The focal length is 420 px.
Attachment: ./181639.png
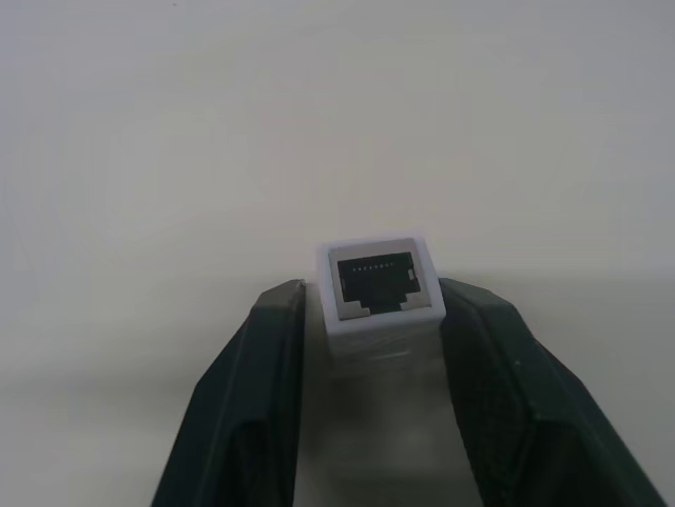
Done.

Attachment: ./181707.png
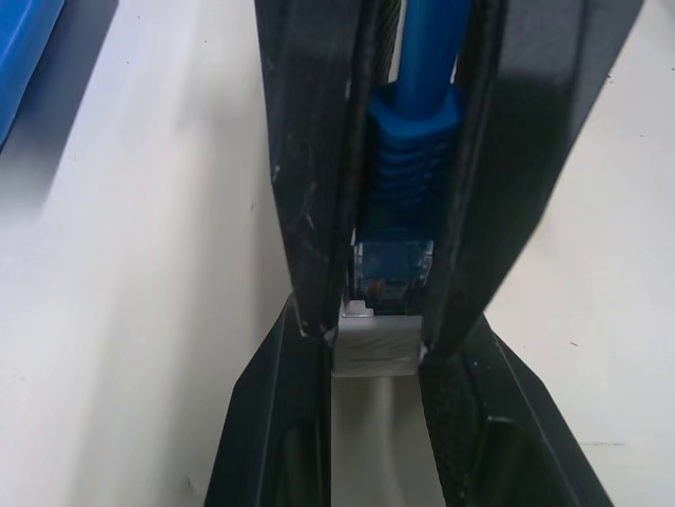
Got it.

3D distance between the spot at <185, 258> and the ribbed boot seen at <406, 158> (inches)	3.1
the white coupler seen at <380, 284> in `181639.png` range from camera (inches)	3.3
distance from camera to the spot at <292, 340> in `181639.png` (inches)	3.1
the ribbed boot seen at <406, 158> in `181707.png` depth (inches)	2.2
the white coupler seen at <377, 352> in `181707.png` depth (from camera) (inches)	3.1
